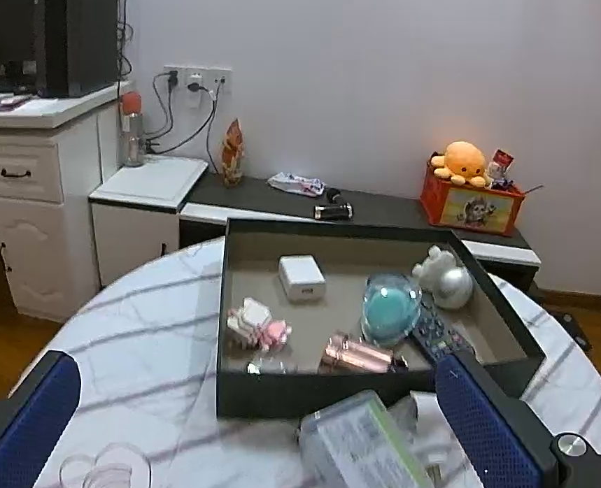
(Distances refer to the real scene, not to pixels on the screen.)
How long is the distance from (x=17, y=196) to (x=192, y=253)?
902mm

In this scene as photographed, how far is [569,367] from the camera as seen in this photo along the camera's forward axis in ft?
1.28

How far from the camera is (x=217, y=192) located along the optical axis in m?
1.41

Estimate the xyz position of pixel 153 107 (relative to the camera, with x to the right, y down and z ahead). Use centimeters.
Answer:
(-53.1, -50.2, 145.5)

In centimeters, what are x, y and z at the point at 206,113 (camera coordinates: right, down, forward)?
(-33.1, -46.8, 146.9)

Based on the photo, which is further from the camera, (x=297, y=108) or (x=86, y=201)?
(x=297, y=108)

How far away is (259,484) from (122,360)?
0.522 ft

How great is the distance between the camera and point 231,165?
1456 mm

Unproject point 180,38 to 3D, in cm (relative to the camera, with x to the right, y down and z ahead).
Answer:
(-40.7, -72.1, 134.6)

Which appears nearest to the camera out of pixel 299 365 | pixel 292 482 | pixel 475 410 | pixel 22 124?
pixel 475 410

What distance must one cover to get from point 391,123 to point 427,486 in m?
1.39

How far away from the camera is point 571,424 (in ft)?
1.05

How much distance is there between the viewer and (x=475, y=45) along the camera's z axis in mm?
1316

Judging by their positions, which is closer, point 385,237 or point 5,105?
point 385,237

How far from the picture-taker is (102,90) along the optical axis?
1222 millimetres

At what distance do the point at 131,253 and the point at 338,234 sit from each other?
3.316ft

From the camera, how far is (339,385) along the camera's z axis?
0.973 feet

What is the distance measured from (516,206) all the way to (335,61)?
797 millimetres

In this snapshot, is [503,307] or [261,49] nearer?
[503,307]

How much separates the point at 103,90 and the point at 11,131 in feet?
1.18

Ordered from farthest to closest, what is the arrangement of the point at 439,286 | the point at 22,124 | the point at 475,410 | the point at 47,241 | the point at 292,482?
the point at 47,241
the point at 22,124
the point at 439,286
the point at 292,482
the point at 475,410

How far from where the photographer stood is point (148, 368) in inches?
13.14

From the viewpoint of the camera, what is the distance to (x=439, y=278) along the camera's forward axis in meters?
0.46
